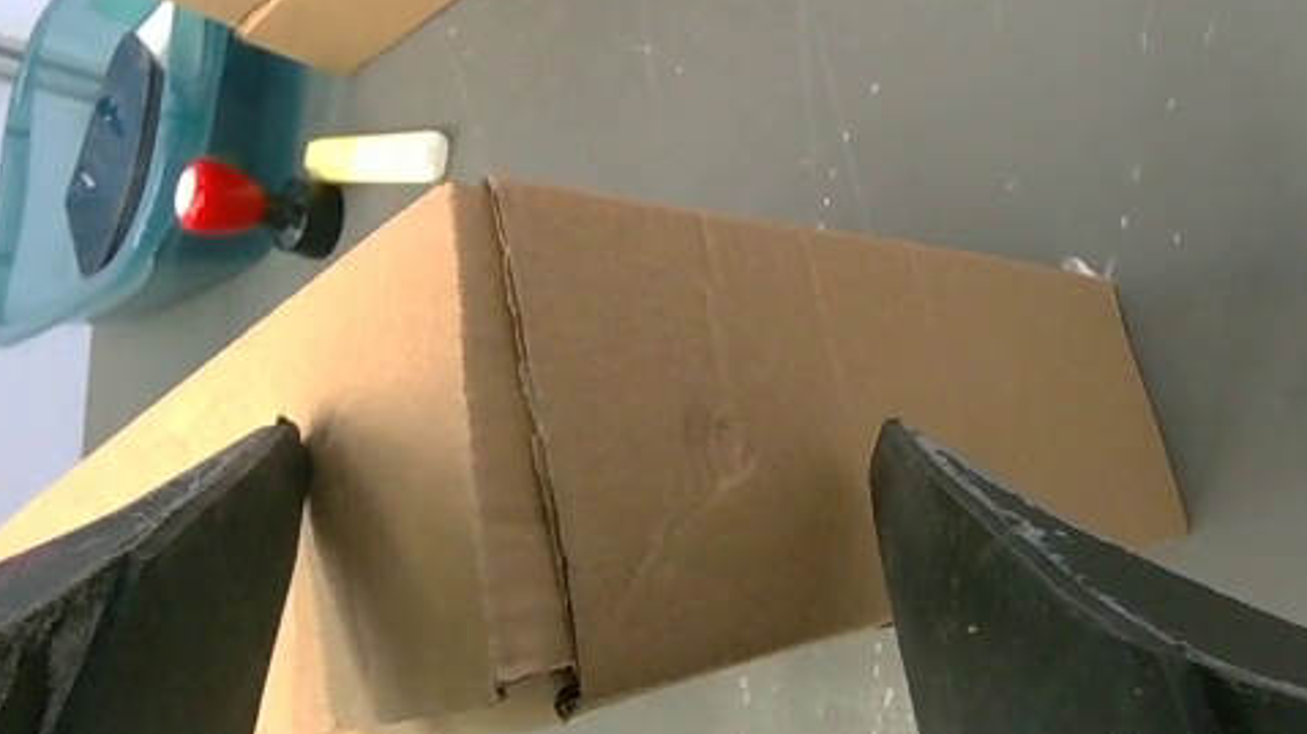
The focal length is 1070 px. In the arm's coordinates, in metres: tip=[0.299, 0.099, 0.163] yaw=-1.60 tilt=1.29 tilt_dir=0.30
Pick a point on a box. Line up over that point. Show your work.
Box: pixel (593, 416)
Spot straight below the gripper: (592, 448)
Offset right in the image ≈ 0.017 m
Offset up in the image ≈ 0.001 m
Image right, in the arm's axes = (cos(yaw), sin(yaw)) = (cos(-1.60), sin(-1.60)) = (-0.029, -1.000)
Image up, in the arm's axes = (-sin(yaw), cos(yaw)) = (1.000, -0.029)
Move = offset right * image right + offset up * image up = 0.017 * (-0.029, -1.000) + 0.001 * (1.000, -0.029) = (0.001, -0.017) m
Goal = tip + move = (0.299, 0.099) + (0.001, -0.017) = (0.300, 0.082) m
Distance to move = sqrt(0.001^2 + (-0.017)^2) = 0.017 m
Lined up to begin with (within 0.02 m)? 0.017 < 0.02, so yes
